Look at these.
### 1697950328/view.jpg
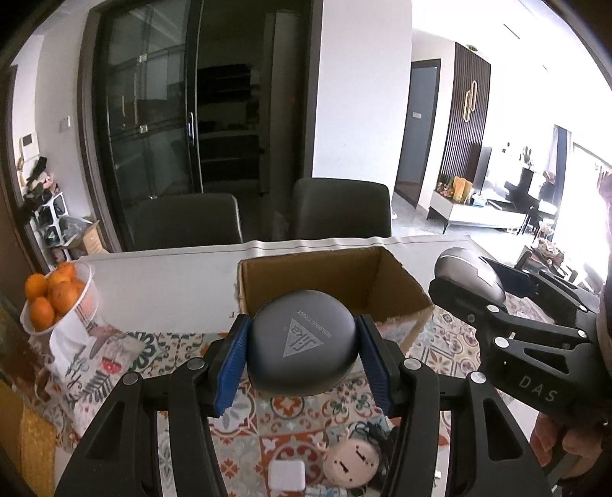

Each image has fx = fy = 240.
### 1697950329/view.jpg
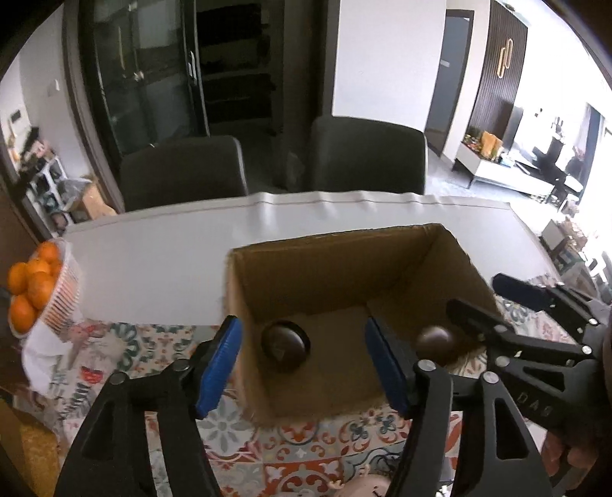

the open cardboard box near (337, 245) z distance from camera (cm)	22.0
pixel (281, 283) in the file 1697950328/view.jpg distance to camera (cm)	36.3
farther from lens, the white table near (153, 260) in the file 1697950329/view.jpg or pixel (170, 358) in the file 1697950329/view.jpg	white table near (153, 260) in the file 1697950329/view.jpg
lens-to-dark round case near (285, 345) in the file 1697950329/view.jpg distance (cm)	24.7
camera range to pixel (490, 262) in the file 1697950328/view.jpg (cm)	13.9
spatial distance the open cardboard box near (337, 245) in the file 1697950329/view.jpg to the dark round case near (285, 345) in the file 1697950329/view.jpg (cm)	12.2
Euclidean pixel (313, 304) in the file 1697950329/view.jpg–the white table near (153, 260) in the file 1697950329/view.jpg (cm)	31.5
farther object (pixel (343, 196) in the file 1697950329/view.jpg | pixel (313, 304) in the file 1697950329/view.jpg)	pixel (343, 196) in the file 1697950329/view.jpg
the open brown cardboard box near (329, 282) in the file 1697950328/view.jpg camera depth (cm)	38.2
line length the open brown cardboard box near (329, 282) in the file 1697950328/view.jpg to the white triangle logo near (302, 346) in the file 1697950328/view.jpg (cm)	28.5
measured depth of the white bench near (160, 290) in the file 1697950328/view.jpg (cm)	47.0
